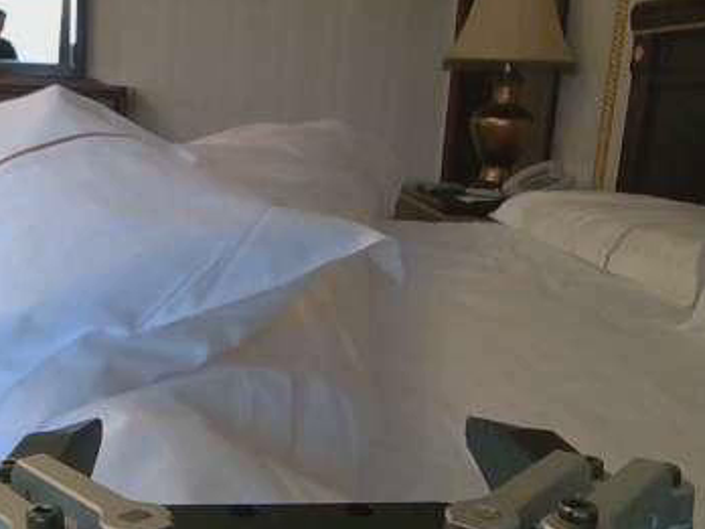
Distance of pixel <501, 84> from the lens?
It's roughly 9.2 ft from the lens.

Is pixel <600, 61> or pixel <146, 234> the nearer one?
Going with pixel <146, 234>.

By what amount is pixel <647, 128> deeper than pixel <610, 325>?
My estimate is 3.4 ft.

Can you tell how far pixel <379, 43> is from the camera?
Looks like 12.8 ft.

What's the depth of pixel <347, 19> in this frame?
Estimated at 12.7 ft.

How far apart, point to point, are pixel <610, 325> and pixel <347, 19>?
approx 9.6 ft

